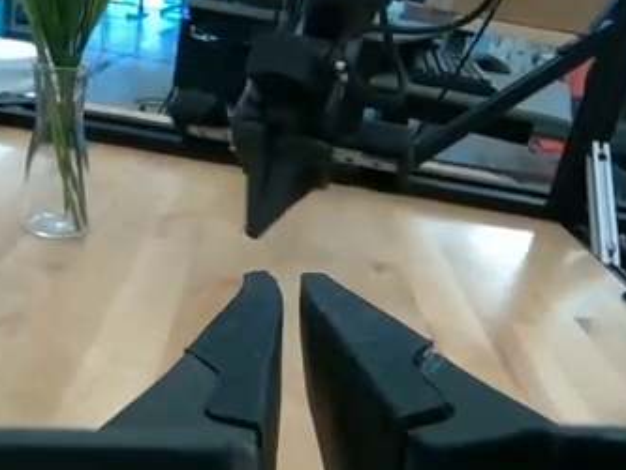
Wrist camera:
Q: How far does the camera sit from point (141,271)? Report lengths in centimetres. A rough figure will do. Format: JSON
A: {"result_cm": 47}
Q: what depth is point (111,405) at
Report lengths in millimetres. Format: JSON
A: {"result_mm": 336}
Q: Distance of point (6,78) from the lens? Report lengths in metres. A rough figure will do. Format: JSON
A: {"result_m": 2.26}
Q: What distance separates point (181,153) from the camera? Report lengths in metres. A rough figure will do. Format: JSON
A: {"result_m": 0.74}
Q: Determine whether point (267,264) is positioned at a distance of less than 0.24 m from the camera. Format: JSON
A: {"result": false}
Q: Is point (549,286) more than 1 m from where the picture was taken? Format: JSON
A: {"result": false}
